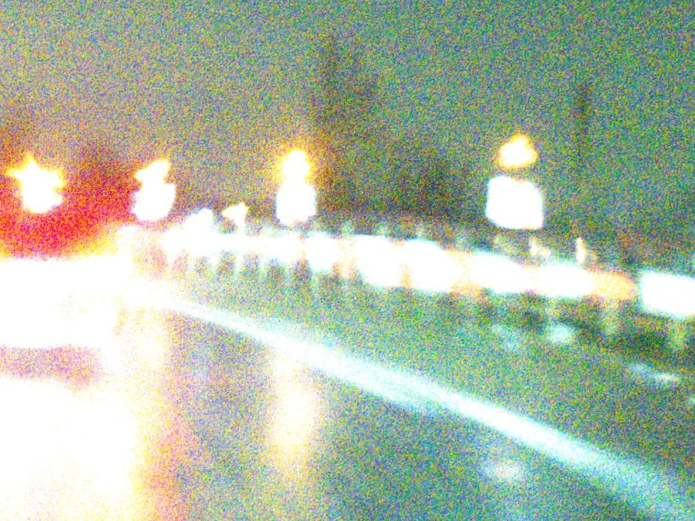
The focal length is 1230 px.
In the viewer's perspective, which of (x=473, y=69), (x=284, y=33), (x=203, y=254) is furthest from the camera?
(x=203, y=254)

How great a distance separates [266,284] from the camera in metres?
25.4

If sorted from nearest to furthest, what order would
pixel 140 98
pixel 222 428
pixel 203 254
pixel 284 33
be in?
1. pixel 222 428
2. pixel 284 33
3. pixel 203 254
4. pixel 140 98

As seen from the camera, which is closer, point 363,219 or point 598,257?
point 598,257

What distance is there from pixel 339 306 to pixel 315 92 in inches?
161

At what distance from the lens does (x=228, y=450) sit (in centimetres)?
856

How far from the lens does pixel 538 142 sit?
17212 mm

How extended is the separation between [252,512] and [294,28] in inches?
719

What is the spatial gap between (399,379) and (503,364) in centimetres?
146

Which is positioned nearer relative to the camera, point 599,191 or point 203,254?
point 599,191

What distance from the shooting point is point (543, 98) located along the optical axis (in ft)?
56.2

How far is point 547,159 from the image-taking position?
17095mm

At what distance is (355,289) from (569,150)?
558cm

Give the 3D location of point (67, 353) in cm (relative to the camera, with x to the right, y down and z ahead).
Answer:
(-245, 78, 1068)

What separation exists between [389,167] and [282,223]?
7.75 ft

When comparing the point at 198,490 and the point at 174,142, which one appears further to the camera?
the point at 174,142

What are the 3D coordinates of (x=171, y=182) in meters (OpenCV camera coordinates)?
(-4.54, -1.91, 31.64)

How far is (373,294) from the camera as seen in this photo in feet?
68.4

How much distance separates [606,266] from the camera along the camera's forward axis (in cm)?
1488

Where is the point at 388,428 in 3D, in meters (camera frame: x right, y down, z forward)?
(0.31, 1.23, 9.70)

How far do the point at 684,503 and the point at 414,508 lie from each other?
5.32ft

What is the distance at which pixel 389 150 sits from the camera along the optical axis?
968 inches

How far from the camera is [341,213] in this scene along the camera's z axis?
24640mm
